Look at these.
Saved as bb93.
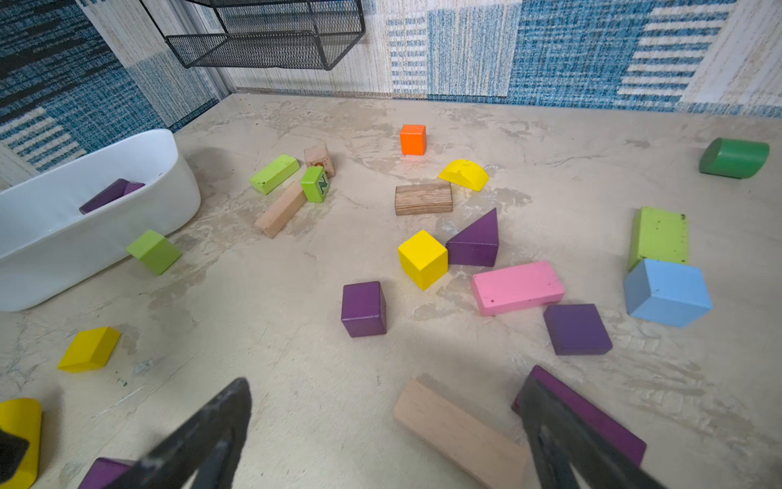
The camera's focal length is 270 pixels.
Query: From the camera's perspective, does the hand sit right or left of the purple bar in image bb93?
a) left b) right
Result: a
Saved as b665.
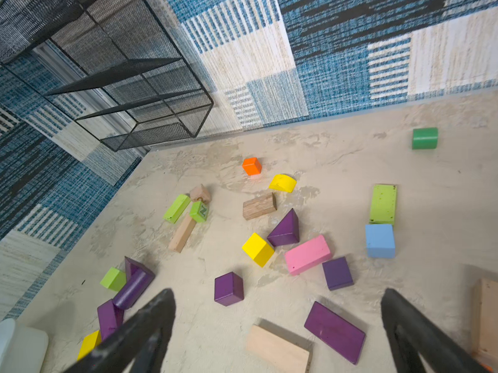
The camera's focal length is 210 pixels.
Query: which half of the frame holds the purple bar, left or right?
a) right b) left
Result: a
